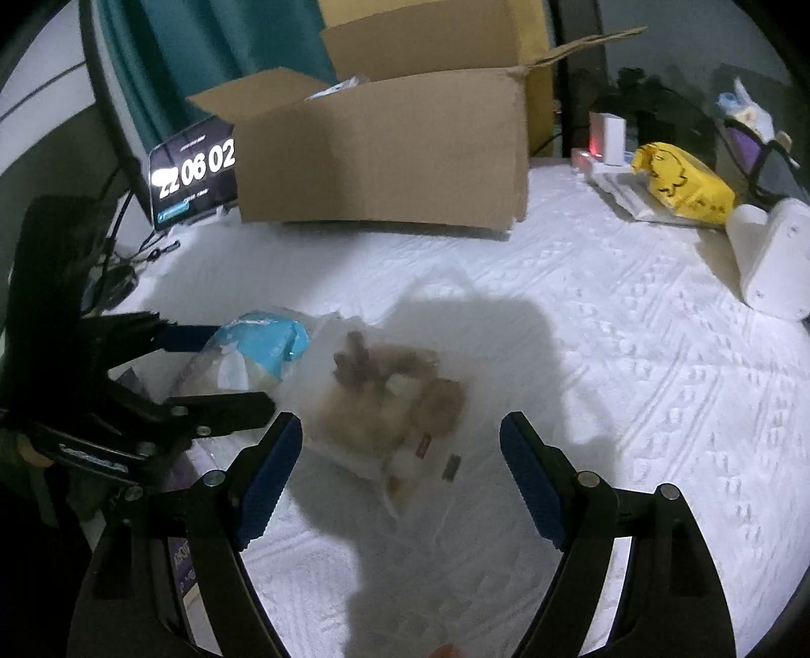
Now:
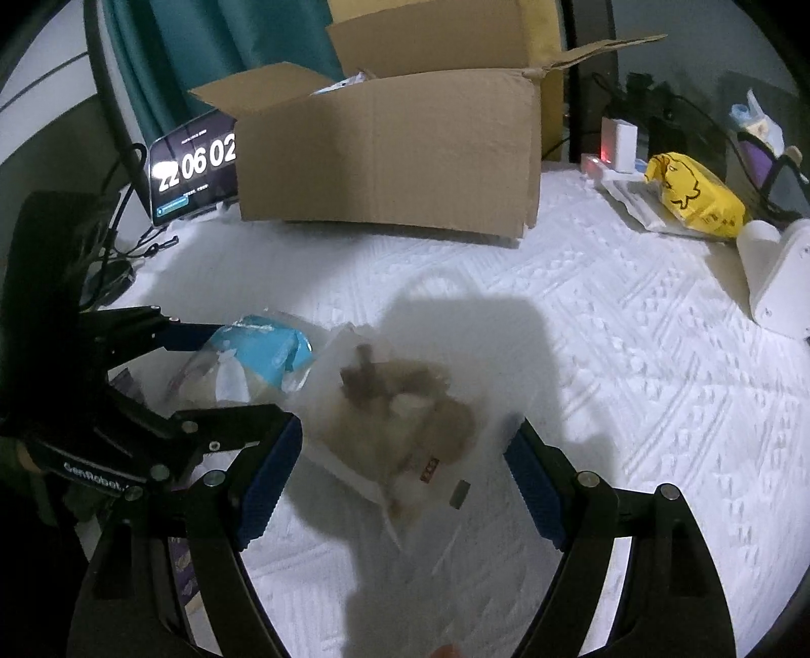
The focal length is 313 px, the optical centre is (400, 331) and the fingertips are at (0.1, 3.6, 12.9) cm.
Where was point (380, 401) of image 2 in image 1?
[374, 384]
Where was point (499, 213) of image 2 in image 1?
[489, 207]
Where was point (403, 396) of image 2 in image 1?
[396, 376]
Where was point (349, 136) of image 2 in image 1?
[343, 139]
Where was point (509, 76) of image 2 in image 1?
[493, 75]
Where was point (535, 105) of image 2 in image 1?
[519, 101]
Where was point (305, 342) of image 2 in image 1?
[303, 333]
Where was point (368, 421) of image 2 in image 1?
[362, 403]
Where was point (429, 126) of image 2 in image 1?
[419, 127]
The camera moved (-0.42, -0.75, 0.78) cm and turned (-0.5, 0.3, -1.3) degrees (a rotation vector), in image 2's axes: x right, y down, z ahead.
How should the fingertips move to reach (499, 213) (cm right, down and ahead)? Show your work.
In image 1: (489, 207)
Lens distortion: small
Without the rotation = (489, 207) rotated by (0.5, -0.3, 1.3) degrees = (490, 206)
Disparity in x = 490 - 499 = -9 px, too small to triangulate
Depth ≈ 18.6 cm
Right of the camera ≈ 6.4 cm
Down from the camera ≈ -7.7 cm
Offset = (right, down, depth) - fingertips = (6.4, -7.7, 18.6) - (0.1, 3.6, 12.9) = (6.3, -11.3, 5.7) cm
Would closing now pinch that exact spot? no
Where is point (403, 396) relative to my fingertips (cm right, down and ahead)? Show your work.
In image 1: (396, 376)
Lens distortion: small
Without the rotation = (396, 376) rotated by (0.5, -0.3, 1.3) degrees = (393, 373)
Disparity in y = 373 - 396 = -23 px
Pixels from centre = 373 - 331 = 42 px
Depth = (focal length · move down - pixels from centre · move ahead) / disparity = (313 · (-0.75) - 42 · 0.78) / (-23) = (-234.75 - 32.76) / (-23) = -267.51 / (-23) = 11.6 cm
Right of the camera = (x - centre x) · depth / focal length = (403 - 400) · 11.6 / 313 = 0.1 cm
Down from the camera = (y - centre y) · depth / focal length = (396 - 331) · 11.6 / 313 = 2.4 cm
Offset = (right, down, depth) - fingertips = (0.1, 2.4, 11.6) - (0.1, 3.6, 12.9) = (0.0, -1.2, -1.3) cm
Would closing now pinch that exact spot? maybe
